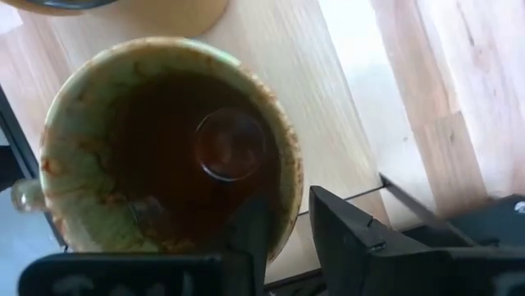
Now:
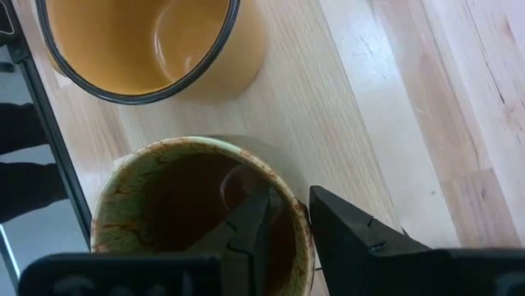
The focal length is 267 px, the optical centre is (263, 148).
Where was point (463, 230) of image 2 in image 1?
[433, 174]
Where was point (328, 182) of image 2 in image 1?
[304, 125]
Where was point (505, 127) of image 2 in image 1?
[474, 71]
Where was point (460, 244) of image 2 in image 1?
[431, 190]
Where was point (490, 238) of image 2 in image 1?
[457, 180]
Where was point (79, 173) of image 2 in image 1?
[29, 135]
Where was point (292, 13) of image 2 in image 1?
out of view
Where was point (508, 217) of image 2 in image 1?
[473, 159]
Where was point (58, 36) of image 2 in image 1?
out of view
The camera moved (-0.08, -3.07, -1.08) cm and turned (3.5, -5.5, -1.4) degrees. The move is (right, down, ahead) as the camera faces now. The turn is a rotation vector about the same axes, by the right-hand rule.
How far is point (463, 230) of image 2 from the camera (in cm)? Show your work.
Match in image 1: (433, 174)
Lens distortion: small
Corrected for the turn = (433, 174) rotated by (-3.5, 5.5, 1.4) degrees = (472, 198)
Parallax in y = 198 - 230 = -32 px
Pixels from centre = 198 - 148 = 50 px
Depth = (focal length * move down - pixels from centre * move ahead) / parallax = (267 * (-3.07) - 50 * (-1.08)) / (-32) = (-819.69 - (-54)) / (-32) = -765.69 / (-32) = 23.9 cm
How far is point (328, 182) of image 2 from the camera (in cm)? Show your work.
Match in image 1: (304, 125)
Lens distortion: small
Corrected for the turn = (304, 125) rotated by (-3.5, 5.5, 1.4) degrees = (331, 142)
Parallax in y = 142 - 182 = -40 px
Pixels from centre = 142 - 148 = -6 px
Depth = (focal length * move down - pixels from centre * move ahead) / parallax = (267 * (-3.07) - (-6) * (-1.08)) / (-40) = (-819.69 - 6.48) / (-40) = -826.17 / (-40) = 20.7 cm
